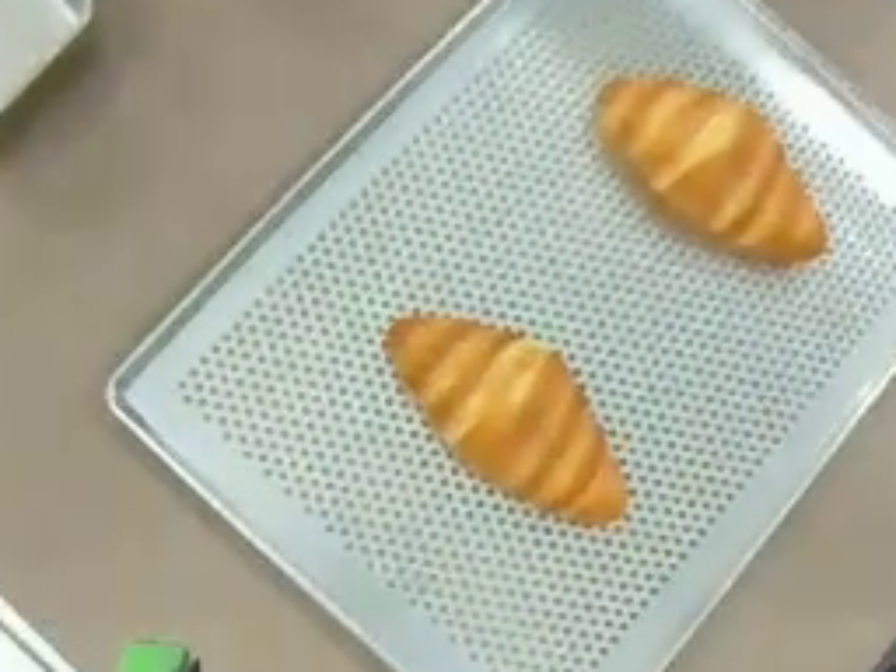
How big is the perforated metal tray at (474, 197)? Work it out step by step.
Real size ≈ 41.0 cm
Edge pixels: (319, 600), (821, 64)
Apparent size = √((821 − 319)² + (600 − 64)²) = 734 px
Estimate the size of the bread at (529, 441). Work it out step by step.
Real size ≈ 12.1 cm
Edge pixels: (448, 320), (584, 524)
Apparent size = √((584 − 448)² + (524 − 320)²) = 245 px
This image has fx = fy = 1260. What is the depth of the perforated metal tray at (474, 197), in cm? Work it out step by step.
Depth = focal length × real size / apparent size = 1260 × 41.0 / 734 = 70.4 cm
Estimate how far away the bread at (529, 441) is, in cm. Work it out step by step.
Depth = focal length × real size / apparent size = 1260 × 12.1 / 245 = 62.2 cm
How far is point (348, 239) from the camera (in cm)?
65.4
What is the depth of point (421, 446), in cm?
64.0
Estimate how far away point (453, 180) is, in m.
0.669
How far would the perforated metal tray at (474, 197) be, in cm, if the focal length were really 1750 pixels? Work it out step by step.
Depth = focal length × real size / apparent size = 1750 × 41.0 / 734 = 97.8 cm
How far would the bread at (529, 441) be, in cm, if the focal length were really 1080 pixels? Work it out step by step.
Depth = focal length × real size / apparent size = 1080 × 12.1 / 245 = 53.3 cm
